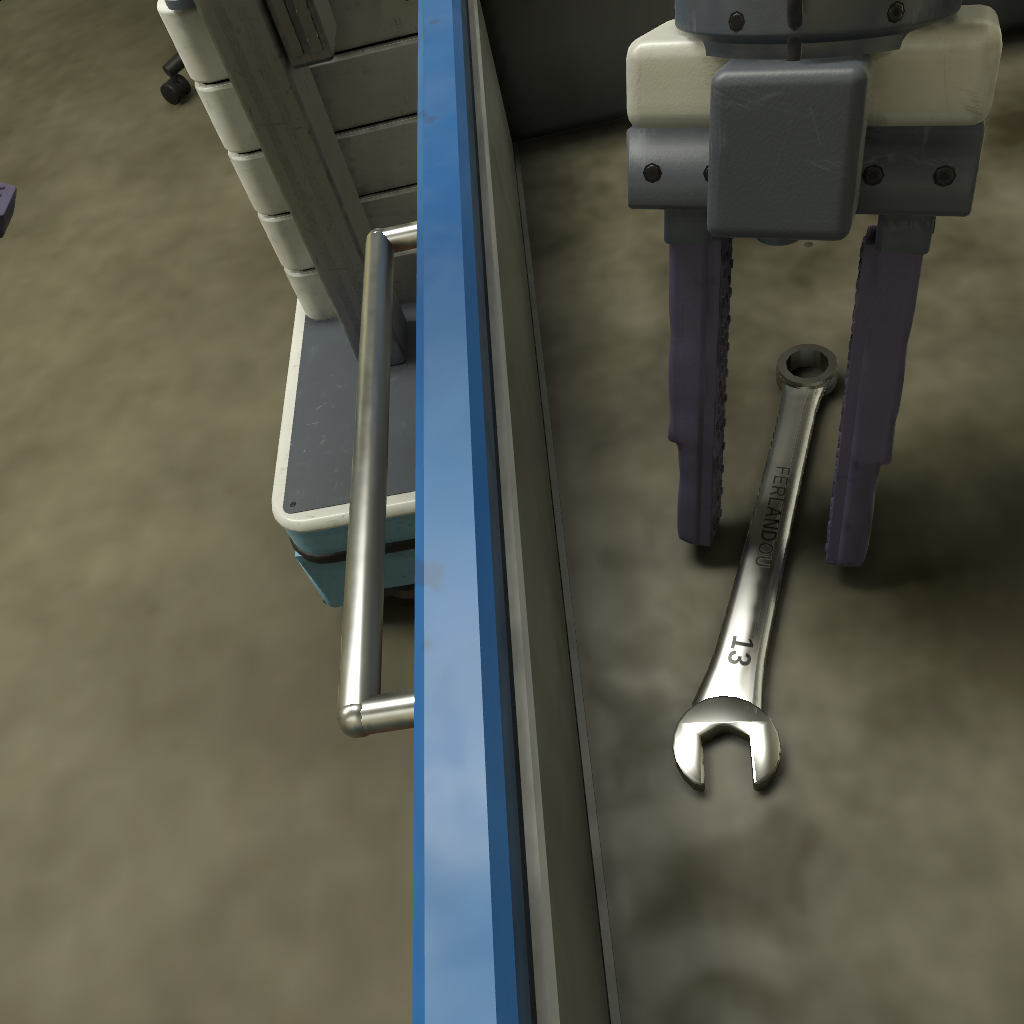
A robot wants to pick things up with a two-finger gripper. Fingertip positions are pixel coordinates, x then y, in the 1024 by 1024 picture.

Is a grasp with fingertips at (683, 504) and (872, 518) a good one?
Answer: Yes

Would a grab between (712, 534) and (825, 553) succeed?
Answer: Yes

